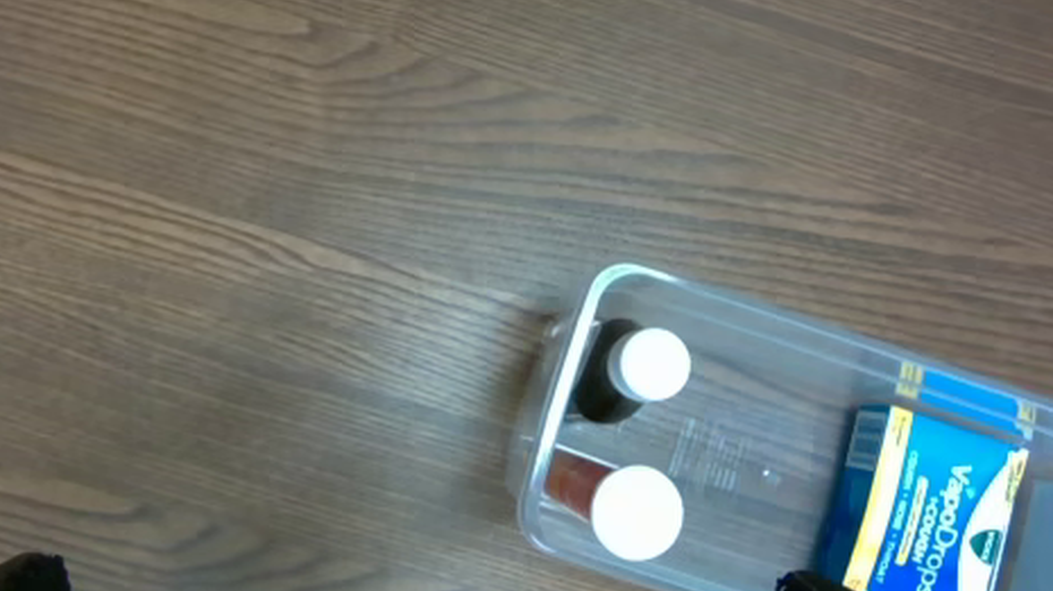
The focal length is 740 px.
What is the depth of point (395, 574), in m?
0.401
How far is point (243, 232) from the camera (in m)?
0.406
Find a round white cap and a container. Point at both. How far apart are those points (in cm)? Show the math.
Round white cap: at (637, 508), depth ≈ 27.2 cm
Container: at (743, 435), depth ≈ 42.3 cm
Gap across the image ≈ 10.7 cm
Depth gap = 42.3 − 27.2 = 15.1 cm
Total distance = √(gap across the image² + depth gap²) = √(10.7² + 15.1²) = 18.5 cm
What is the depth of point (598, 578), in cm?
41.1
